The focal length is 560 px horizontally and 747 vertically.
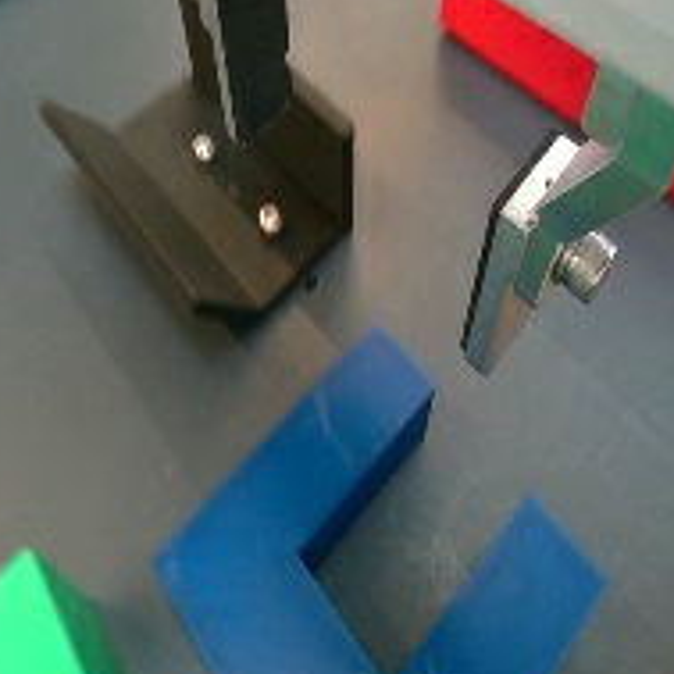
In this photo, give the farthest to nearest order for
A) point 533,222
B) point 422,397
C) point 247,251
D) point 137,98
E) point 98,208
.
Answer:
1. point 137,98
2. point 98,208
3. point 247,251
4. point 422,397
5. point 533,222

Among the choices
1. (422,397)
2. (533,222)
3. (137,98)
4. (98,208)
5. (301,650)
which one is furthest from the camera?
(137,98)

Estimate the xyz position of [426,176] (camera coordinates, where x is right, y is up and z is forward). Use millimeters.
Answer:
(45, 61, 280)

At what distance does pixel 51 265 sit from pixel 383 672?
199mm

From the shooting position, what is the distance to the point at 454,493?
212mm

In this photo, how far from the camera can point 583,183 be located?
0.10 metres

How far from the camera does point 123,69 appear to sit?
318 millimetres

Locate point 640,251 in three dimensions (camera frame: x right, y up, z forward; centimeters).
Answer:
(14.1, 3.0, 25.9)

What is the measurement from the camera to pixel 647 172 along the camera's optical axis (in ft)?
0.29

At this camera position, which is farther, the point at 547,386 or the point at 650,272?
the point at 650,272

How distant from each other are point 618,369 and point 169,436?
0.19 metres

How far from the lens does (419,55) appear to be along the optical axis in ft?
1.05

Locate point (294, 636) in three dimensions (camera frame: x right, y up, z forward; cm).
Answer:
(-1.2, -6.6, 16.3)

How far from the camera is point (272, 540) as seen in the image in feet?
0.57

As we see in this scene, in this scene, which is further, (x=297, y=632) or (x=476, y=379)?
(x=476, y=379)

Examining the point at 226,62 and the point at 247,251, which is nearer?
the point at 226,62

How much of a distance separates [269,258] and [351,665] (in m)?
0.14

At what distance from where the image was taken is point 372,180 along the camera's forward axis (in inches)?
10.98

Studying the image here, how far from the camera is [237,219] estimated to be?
0.854 ft

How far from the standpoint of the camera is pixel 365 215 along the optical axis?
26.9 centimetres

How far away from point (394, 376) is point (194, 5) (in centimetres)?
17.3

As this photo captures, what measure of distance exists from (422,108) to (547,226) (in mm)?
211

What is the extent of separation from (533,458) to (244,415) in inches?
4.52
